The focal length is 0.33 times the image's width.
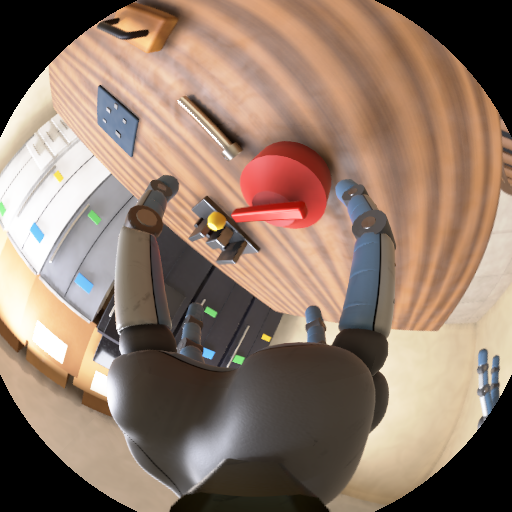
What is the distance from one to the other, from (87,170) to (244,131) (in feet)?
7.57

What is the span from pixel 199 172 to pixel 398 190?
0.32 m

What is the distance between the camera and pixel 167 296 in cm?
175.2

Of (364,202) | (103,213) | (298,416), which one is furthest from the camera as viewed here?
(103,213)

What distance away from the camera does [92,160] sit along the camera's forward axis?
1.11 metres

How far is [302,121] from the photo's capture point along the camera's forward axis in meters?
0.14

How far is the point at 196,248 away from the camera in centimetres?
63.8

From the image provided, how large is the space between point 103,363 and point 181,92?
7.803ft

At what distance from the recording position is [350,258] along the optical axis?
0.29m

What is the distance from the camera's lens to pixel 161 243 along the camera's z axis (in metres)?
1.76

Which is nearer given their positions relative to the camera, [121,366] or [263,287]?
[121,366]

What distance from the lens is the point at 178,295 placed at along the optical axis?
6.044 feet

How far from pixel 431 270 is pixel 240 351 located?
2.71 meters

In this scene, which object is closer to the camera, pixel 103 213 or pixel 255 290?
pixel 255 290

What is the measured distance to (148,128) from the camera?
0.695 feet

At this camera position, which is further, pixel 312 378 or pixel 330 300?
pixel 330 300

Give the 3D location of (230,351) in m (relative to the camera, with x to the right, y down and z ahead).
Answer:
(-0.385, 1.440, 2.269)

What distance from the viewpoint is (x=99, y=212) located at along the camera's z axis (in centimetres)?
126.0

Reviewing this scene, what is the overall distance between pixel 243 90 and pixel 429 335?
134.98 inches

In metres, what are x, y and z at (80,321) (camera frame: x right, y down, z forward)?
(-1.926, 0.719, 1.042)

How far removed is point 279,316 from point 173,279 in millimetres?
2012

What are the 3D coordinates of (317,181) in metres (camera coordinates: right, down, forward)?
(0.062, -0.075, 0.151)

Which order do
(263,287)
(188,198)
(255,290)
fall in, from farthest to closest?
(255,290)
(263,287)
(188,198)
